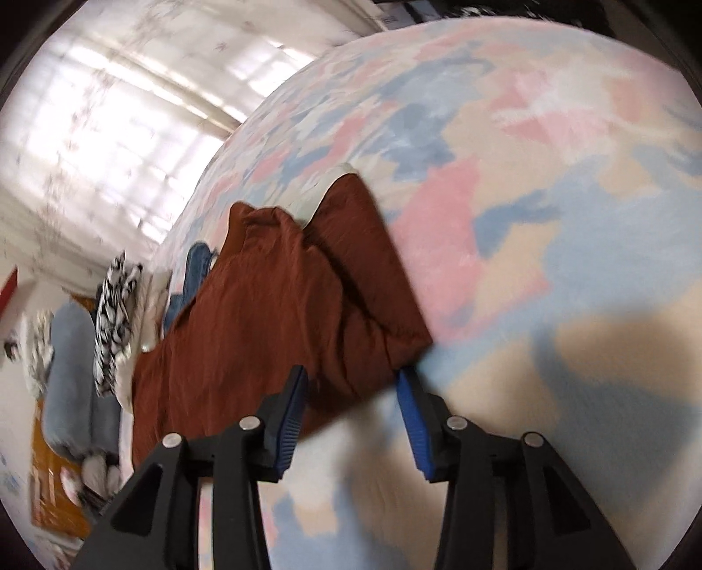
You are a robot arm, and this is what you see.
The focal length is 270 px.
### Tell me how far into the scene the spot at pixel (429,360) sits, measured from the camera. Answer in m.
approximately 0.108 metres

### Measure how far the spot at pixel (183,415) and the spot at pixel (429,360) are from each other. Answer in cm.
approximately 17.4 centimetres

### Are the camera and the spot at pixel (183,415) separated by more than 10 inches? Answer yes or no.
no

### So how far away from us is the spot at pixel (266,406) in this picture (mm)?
approximately 88 millimetres

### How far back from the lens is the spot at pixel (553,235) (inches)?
approximately 3.4 inches

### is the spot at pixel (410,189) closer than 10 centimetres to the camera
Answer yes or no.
no

